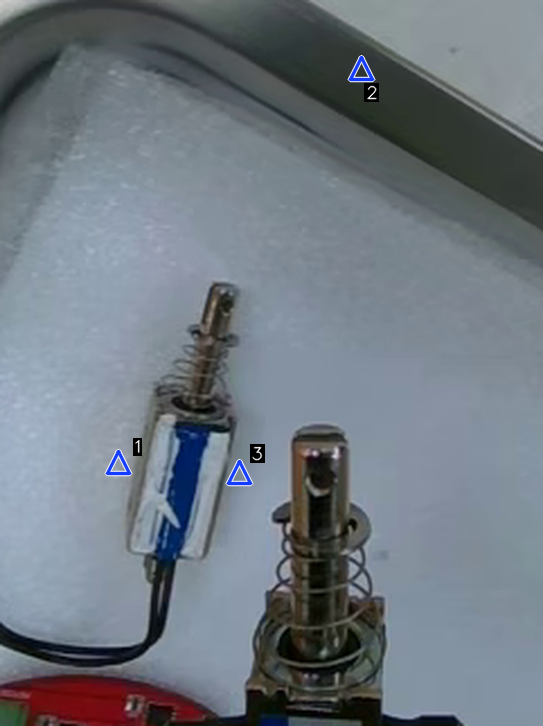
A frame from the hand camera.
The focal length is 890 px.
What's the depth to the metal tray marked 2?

131 mm.

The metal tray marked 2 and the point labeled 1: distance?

92 mm.

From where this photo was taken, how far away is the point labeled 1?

180 mm.

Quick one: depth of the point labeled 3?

183 mm.

